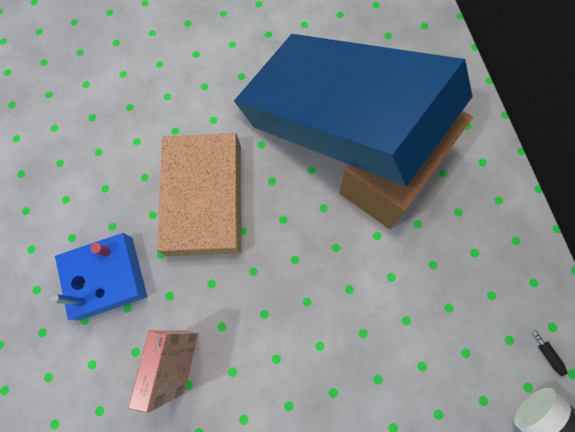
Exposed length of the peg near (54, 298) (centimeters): 4.6 cm
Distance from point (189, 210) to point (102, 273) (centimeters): 10.0 cm
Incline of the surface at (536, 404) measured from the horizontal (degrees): 90 deg
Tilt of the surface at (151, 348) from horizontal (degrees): 0 deg
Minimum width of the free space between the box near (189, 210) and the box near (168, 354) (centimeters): 7.2 cm
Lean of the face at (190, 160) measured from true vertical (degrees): 90 deg
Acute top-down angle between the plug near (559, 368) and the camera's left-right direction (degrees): 60 deg
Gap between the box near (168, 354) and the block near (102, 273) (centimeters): 4.9 cm
